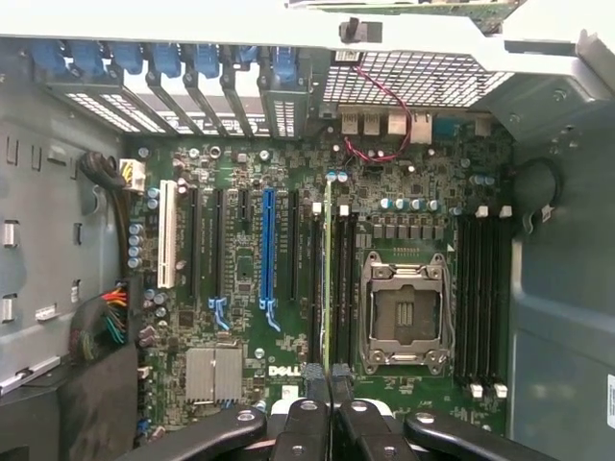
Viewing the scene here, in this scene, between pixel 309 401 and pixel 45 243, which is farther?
pixel 45 243

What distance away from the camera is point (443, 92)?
25.6 centimetres

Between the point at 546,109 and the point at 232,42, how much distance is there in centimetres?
18.7

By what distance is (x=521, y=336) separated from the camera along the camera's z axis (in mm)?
306

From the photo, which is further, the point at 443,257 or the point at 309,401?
the point at 443,257

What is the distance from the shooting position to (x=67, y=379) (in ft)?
0.682

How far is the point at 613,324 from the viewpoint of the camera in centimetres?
22.1

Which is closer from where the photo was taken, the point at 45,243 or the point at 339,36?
the point at 339,36

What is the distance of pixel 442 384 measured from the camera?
32.0cm

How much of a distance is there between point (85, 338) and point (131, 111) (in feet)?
0.497

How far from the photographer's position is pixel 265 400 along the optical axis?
0.315 meters

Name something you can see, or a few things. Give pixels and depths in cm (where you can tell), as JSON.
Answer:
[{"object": "ram", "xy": [329, 279]}, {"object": "socket", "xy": [405, 312], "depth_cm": 31.6}]

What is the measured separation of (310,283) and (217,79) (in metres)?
0.174

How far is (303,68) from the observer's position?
205mm

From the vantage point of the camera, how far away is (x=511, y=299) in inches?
12.62

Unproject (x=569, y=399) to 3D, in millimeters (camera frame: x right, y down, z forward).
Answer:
(177, 111, 253)

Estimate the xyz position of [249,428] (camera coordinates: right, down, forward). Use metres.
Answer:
(-0.013, 0.044, 0.084)

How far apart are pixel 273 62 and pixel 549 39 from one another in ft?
0.456
